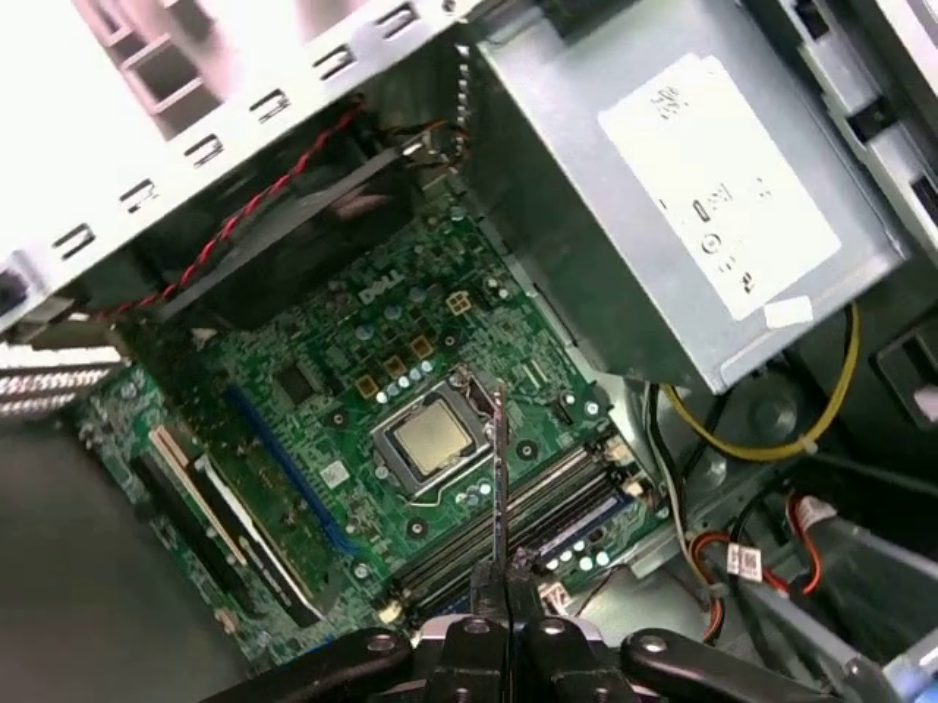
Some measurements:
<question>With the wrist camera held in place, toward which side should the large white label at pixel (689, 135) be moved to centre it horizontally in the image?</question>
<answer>Left.</answer>
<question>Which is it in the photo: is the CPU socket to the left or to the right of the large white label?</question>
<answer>Left.</answer>
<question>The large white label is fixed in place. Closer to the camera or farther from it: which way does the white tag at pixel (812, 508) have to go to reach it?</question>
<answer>Closer.</answer>
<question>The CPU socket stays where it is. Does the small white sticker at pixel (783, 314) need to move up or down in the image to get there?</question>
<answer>Down.</answer>
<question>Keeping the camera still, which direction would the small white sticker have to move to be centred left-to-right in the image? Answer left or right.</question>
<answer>Left.</answer>
